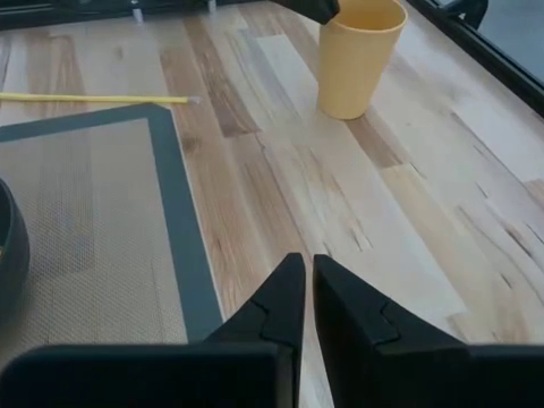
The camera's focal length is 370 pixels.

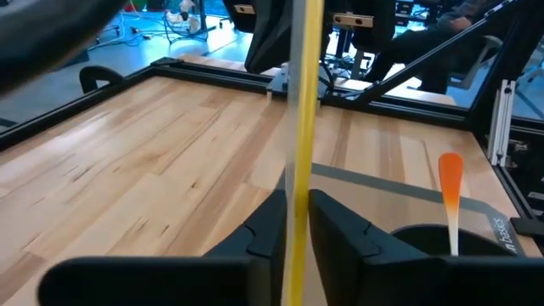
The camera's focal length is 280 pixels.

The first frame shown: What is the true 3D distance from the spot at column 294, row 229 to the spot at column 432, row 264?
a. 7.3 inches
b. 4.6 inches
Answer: b. 4.6 inches
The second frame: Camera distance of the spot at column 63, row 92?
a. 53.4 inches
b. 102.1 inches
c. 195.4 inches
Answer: b. 102.1 inches
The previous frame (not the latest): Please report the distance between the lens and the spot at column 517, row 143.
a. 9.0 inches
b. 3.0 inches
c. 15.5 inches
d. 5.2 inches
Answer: c. 15.5 inches
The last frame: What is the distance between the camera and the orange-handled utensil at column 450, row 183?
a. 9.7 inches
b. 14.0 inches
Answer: a. 9.7 inches
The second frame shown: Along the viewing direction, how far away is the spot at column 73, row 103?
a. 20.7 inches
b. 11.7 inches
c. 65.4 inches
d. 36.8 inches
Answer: a. 20.7 inches
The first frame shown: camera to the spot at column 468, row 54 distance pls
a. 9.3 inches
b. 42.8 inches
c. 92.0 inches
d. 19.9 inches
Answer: d. 19.9 inches
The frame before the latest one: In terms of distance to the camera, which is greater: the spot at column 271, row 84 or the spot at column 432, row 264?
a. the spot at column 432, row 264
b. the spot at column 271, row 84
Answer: b. the spot at column 271, row 84
